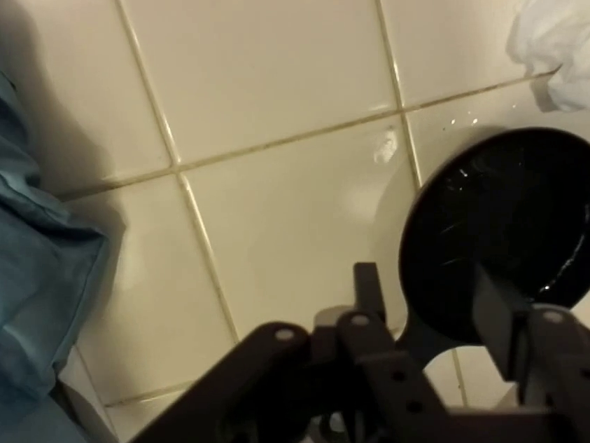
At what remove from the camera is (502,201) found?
23.6 cm

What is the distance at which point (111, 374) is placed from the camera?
0.964 ft

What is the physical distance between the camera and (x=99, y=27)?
24.3 centimetres

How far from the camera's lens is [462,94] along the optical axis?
24.5 centimetres

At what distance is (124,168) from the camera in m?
0.261

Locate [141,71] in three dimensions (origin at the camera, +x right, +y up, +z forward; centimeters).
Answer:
(-7.1, 7.0, 24.8)

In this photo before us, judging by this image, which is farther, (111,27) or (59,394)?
(59,394)

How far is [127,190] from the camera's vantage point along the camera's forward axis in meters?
0.264

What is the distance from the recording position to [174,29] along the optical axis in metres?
0.242

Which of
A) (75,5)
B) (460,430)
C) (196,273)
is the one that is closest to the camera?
(460,430)

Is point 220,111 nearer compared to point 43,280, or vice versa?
point 43,280

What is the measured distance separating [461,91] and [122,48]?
16.0 centimetres

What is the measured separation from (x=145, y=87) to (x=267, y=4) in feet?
0.225

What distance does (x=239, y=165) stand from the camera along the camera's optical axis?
259 mm

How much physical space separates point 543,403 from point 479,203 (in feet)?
0.462

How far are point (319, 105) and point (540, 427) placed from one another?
0.617 ft

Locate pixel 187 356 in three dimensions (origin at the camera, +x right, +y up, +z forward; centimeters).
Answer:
(-5.9, -7.5, 29.0)

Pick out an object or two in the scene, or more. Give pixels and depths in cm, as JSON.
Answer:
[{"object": "tiled countertop", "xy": [284, 223], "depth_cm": 26.6}]
